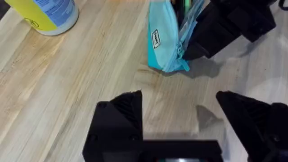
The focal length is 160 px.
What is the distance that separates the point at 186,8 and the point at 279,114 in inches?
10.52

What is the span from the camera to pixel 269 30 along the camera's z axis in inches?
6.73

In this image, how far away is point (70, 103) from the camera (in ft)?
1.03

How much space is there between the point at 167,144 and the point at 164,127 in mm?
164

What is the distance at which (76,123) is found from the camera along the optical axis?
30.0 cm

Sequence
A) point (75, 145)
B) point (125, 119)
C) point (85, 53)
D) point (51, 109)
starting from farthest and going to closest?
point (85, 53) → point (51, 109) → point (75, 145) → point (125, 119)

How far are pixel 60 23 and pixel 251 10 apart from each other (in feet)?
1.11

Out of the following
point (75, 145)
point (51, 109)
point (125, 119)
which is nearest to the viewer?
point (125, 119)

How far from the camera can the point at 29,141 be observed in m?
0.29

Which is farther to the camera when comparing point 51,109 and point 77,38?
point 77,38

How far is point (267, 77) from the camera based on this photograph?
0.31 meters

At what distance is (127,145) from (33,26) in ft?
1.13

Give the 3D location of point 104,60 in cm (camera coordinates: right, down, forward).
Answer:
(-8.0, -4.6, 34.0)

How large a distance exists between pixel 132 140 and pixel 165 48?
17.8cm

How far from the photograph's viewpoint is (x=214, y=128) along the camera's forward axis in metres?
0.28

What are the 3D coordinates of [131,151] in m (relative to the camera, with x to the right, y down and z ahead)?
(-0.009, 0.055, 0.131)

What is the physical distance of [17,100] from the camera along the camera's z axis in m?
0.32

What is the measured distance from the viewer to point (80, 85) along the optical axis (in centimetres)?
32.5

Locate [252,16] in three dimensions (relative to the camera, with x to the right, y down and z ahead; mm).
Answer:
(113, -68, 169)

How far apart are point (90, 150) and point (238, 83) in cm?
28.3

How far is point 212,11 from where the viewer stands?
196 mm

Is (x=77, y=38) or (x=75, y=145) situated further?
(x=77, y=38)
